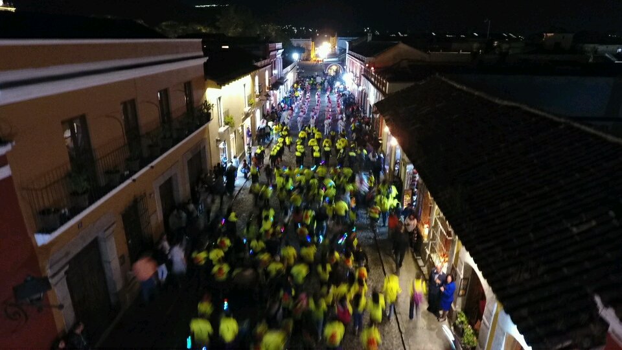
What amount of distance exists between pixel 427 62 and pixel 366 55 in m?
11.1

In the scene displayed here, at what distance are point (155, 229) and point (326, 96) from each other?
3698cm

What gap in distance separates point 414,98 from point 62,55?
1495 cm

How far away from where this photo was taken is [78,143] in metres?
9.34

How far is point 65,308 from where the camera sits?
851 cm

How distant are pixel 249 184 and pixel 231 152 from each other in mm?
3551

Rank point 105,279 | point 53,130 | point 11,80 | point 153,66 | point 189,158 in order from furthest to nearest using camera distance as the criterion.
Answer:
point 189,158 → point 153,66 → point 105,279 → point 53,130 → point 11,80

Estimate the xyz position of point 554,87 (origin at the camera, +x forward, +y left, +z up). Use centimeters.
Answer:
(1936, -1204, 433)

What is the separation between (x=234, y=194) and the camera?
59.9 ft

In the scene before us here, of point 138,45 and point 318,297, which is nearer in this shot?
point 318,297

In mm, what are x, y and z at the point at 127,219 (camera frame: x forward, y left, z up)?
(11180, 5218, -1265)

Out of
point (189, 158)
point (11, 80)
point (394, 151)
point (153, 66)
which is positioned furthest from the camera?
point (394, 151)

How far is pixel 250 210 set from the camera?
1653cm

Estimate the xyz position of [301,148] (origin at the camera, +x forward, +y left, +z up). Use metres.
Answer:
(19.75, 0.47, 1.35)

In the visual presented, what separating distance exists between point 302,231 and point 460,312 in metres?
4.66

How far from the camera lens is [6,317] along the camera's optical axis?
6746 millimetres

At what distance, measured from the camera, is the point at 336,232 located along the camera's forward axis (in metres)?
12.5

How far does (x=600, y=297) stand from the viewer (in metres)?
3.87

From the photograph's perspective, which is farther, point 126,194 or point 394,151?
point 394,151

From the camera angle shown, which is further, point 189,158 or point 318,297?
point 189,158

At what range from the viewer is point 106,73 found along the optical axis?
9.83 meters

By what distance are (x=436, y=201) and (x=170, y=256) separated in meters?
7.34

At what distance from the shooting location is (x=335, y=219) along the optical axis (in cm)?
1361
